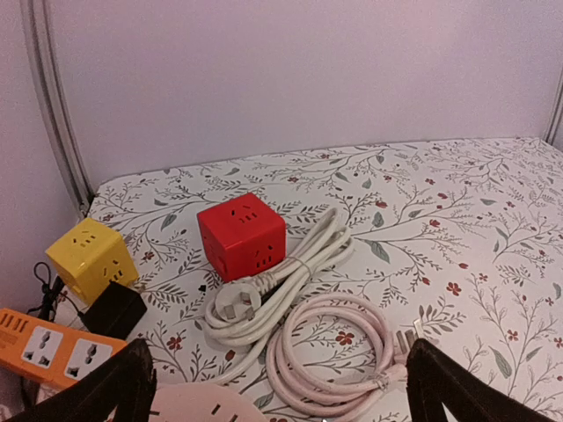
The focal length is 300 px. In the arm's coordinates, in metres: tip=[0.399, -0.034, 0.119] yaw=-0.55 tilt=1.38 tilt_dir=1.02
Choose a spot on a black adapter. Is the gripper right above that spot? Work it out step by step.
Black adapter: at (113, 309)
Spot straight below the gripper: below the picture
Offset right in the picture: about -0.138 m
Offset up in the picture: about 0.078 m
Picture right, in the arm's axes = (cos(yaw), sin(yaw)) = (cos(-0.55), sin(-0.55)) = (0.853, -0.523)
Picture up, in the arm's axes = (-sin(yaw), cos(yaw)) = (0.523, 0.853)
Move = offset right * picture right + offset up * picture up = -0.138 * (0.853, -0.523) + 0.078 * (0.523, 0.853) = (-0.077, 0.139) m
Goal = tip + move = (0.399, -0.034) + (-0.077, 0.139) = (0.322, 0.105) m
Length of the move = sqrt((-0.077)^2 + 0.139^2) = 0.159 m
Lined up (within 0.02 m)? 0.159 >= 0.02, so no
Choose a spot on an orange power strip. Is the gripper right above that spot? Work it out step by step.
Orange power strip: at (48, 347)
Spot straight below the gripper: below the picture
Offset right in the picture: about -0.179 m
Offset up in the picture: about 0.028 m
Picture right, in the arm's axes = (cos(yaw), sin(yaw)) = (cos(-0.55), sin(-0.55)) = (0.853, -0.523)
Picture up, in the arm's axes = (-sin(yaw), cos(yaw)) = (0.523, 0.853)
Move = offset right * picture right + offset up * picture up = -0.179 * (0.853, -0.523) + 0.028 * (0.523, 0.853) = (-0.138, 0.118) m
Goal = tip + move = (0.399, -0.034) + (-0.138, 0.118) = (0.261, 0.084) m
Length of the move = sqrt((-0.138)^2 + 0.118^2) = 0.182 m
Lined up (within 0.02 m)? 0.182 >= 0.02, so no
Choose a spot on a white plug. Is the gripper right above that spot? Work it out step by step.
White plug: at (236, 303)
Spot straight below the gripper: below the picture
Offset right in the picture: about -0.032 m
Offset up in the picture: about 0.086 m
Picture right, in the arm's axes = (cos(yaw), sin(yaw)) = (cos(-0.55), sin(-0.55)) = (0.853, -0.523)
Picture up, in the arm's axes = (-sin(yaw), cos(yaw)) = (0.523, 0.853)
Move = offset right * picture right + offset up * picture up = -0.032 * (0.853, -0.523) + 0.086 * (0.523, 0.853) = (0.018, 0.090) m
Goal = tip + move = (0.399, -0.034) + (0.018, 0.090) = (0.417, 0.056) m
Length of the move = sqrt(0.018^2 + 0.090^2) = 0.092 m
Lined up (within 0.02 m)? 0.092 >= 0.02, so no
